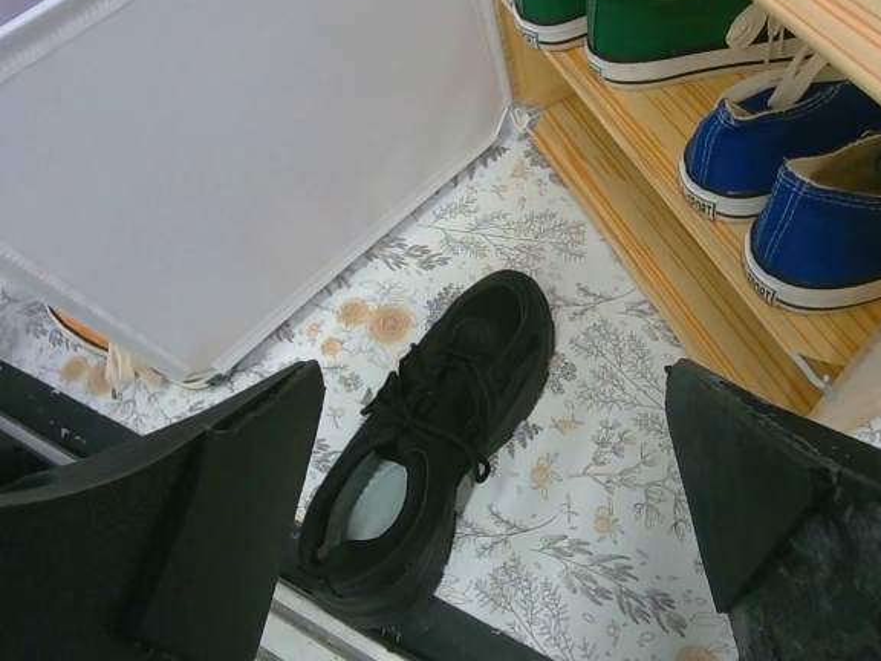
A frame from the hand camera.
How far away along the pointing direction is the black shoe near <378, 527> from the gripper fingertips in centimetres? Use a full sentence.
The axial distance from the jaws to the black shoe near <378, 527> is 6.0 centimeters.
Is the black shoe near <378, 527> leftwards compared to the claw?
yes
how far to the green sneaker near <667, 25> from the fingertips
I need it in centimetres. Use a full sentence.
The green sneaker near <667, 25> sits 33.3 centimeters from the gripper's fingertips.
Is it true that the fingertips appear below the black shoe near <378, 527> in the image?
No.
